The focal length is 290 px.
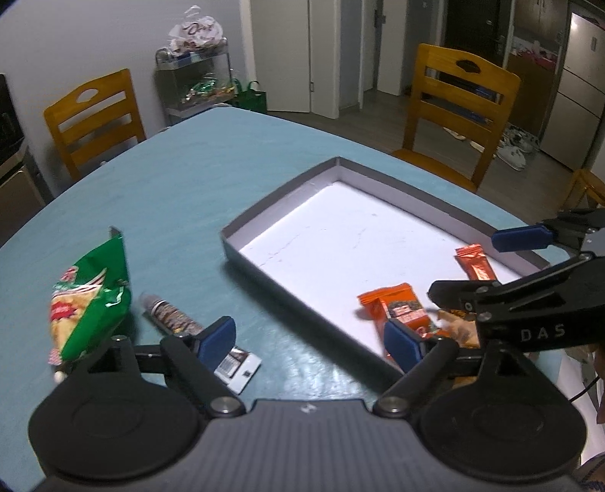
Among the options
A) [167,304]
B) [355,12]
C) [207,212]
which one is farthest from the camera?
[355,12]

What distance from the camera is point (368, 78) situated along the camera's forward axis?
9.013ft

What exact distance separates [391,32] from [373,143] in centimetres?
175.7

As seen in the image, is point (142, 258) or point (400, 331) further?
point (142, 258)

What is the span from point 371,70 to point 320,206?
319.6cm

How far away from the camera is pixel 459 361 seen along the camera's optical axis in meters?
0.079

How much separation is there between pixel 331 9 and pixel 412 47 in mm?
1507

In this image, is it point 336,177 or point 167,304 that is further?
point 336,177

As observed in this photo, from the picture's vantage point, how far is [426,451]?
40 mm

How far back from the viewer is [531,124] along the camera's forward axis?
215.8 centimetres

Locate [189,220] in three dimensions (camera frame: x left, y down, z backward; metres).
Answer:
(0.141, -0.032, -0.330)

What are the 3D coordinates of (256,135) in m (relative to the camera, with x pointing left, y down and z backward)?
(0.085, -0.202, -0.483)

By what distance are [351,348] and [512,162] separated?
246.1cm

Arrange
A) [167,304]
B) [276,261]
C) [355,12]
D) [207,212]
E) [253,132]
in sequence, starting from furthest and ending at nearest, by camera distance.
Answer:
[355,12] > [253,132] > [207,212] > [276,261] > [167,304]

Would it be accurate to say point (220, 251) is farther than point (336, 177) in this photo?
No

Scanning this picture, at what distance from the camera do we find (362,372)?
201 millimetres

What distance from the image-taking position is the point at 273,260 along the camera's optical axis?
10.95 inches

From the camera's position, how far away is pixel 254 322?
0.237 m

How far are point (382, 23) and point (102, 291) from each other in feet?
11.614

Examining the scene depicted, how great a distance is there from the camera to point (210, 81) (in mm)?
1200

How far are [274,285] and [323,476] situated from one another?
19.1 centimetres

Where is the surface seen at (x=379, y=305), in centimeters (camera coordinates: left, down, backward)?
(-6.3, 4.8, -22.0)

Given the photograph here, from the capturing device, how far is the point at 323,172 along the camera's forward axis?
34.7 centimetres
